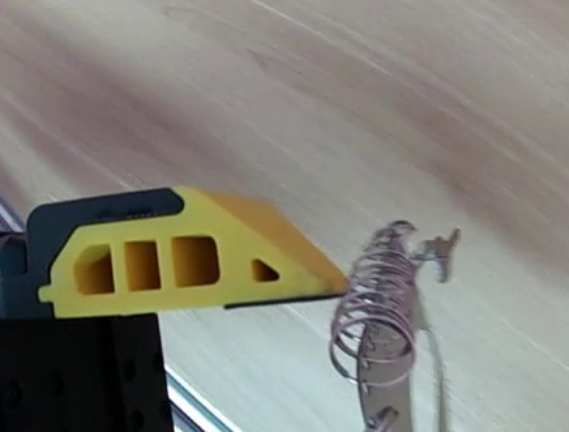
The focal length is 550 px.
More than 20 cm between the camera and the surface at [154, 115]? Yep.
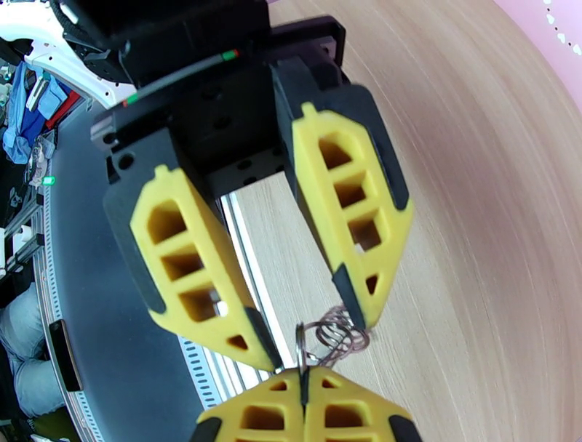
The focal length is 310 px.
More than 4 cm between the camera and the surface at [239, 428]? Yep.
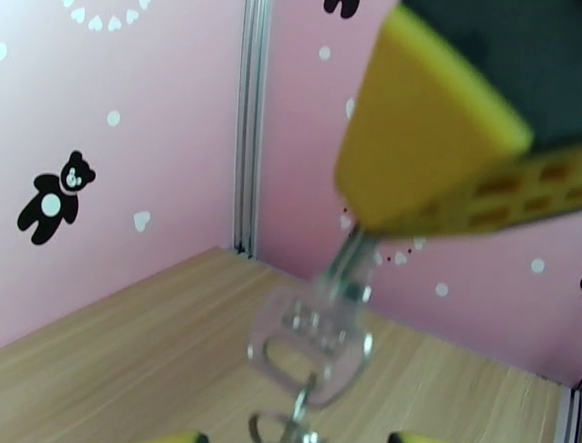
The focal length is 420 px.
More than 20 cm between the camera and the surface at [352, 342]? Nope.
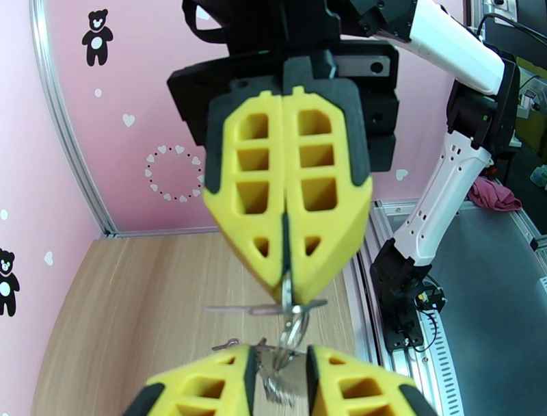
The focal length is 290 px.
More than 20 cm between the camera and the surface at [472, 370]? Yep.
